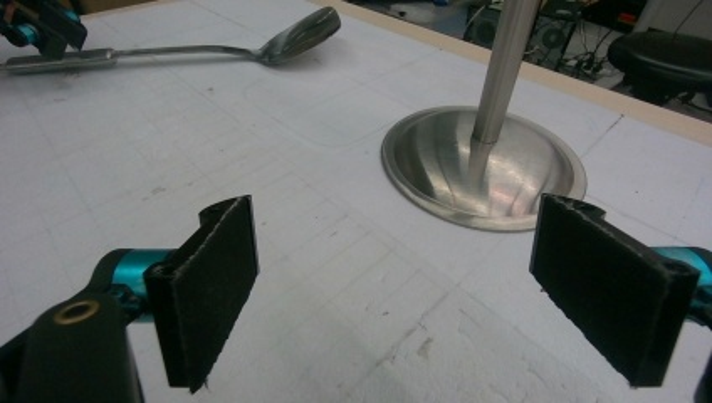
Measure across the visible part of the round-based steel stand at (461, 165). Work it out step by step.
Actual span: about 14.2 cm
Opposite edges: (381, 150), (584, 189)
Span in the image = sqrt((584 - 381)^2 + (189 - 150)^2) = 207 px
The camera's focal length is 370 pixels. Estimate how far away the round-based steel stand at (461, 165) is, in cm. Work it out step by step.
Depth = focal length * actual span / span in the image = 370 * 14.2 / 207 = 25.4 cm
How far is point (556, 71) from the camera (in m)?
1.576
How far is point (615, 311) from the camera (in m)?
0.073
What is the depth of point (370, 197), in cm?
24.4
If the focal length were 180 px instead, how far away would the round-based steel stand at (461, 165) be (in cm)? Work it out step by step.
Depth = focal length * actual span / span in the image = 180 * 14.2 / 207 = 12.3 cm
